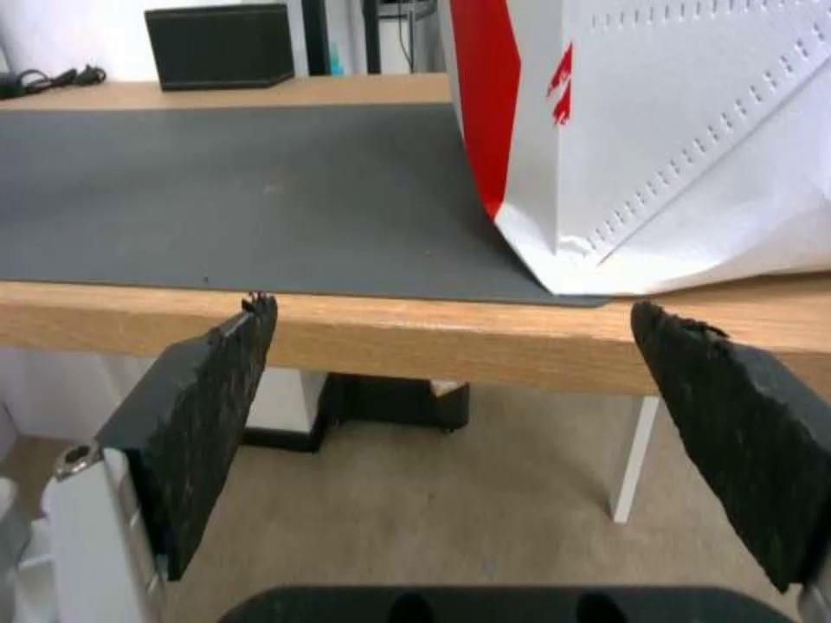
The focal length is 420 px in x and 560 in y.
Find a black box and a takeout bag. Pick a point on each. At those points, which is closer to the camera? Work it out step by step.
Black box: pixel (206, 46), depth ≈ 70.4 cm
Takeout bag: pixel (647, 139), depth ≈ 19.7 cm
Depths: 19.7 < 70.4
Closer to the camera: takeout bag
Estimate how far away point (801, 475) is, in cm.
7.3
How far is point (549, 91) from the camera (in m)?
0.195
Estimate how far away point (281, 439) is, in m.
1.220
